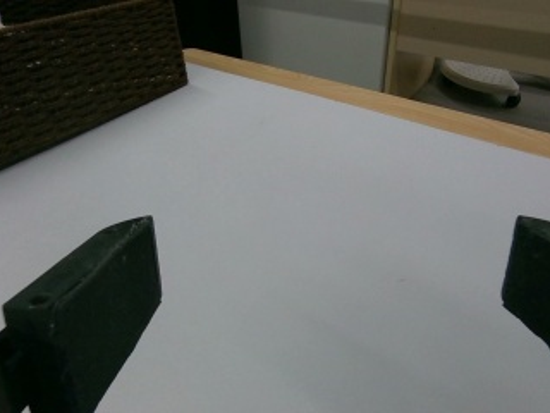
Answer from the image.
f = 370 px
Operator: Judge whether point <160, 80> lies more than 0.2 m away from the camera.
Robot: Yes
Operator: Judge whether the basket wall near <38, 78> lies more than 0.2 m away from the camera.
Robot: Yes
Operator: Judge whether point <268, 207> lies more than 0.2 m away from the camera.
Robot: Yes
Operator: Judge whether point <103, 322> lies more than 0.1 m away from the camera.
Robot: No
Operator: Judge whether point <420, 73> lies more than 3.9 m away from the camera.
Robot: No
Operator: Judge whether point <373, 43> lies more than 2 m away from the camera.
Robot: No
